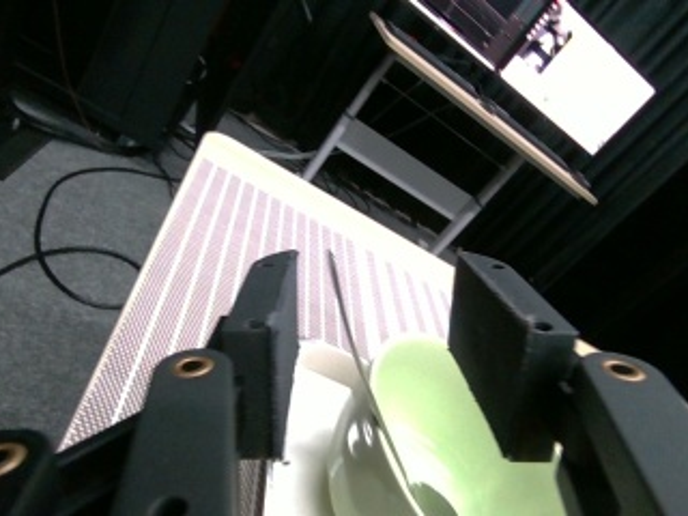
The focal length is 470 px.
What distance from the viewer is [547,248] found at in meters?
2.596

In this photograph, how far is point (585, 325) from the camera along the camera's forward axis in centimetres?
170.2

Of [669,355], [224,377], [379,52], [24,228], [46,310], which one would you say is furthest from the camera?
[379,52]

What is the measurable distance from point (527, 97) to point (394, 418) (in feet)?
6.356

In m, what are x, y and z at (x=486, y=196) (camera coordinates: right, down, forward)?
(0.628, -0.270, 2.066)

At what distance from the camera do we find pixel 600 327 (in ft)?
5.422

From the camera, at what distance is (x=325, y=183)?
2216 millimetres

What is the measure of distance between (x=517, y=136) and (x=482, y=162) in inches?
21.80

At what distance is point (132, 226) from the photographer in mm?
1249

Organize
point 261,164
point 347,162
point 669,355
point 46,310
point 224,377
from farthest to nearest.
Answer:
point 347,162 → point 669,355 → point 46,310 → point 261,164 → point 224,377

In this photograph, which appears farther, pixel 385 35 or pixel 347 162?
pixel 347 162

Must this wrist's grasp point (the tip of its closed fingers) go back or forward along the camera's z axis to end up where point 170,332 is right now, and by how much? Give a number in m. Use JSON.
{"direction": "forward", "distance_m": 0.120}

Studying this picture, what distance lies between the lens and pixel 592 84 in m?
1.881

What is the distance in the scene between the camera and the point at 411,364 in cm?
23.5

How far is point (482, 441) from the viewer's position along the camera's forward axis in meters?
0.249

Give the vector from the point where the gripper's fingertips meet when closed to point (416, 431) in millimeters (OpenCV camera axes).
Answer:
(31, 87, 139)

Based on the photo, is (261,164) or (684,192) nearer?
(261,164)

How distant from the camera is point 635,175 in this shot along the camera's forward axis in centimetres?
240.1

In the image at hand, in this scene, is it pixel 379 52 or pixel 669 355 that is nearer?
pixel 669 355

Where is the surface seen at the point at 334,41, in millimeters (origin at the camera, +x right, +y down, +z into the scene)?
(-44, -936, 2007)

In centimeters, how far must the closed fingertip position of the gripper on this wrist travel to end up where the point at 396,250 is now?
37.0

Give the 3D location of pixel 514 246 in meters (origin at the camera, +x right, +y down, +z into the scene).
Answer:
(0.942, -0.065, 2.592)

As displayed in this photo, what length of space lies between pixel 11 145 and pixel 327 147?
1.102m

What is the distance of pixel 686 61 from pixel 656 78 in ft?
0.442

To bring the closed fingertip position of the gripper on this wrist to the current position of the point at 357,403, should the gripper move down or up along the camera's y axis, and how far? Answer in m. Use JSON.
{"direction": "down", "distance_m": 0.051}

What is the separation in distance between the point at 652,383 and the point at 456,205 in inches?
85.33

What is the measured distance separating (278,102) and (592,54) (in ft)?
4.309
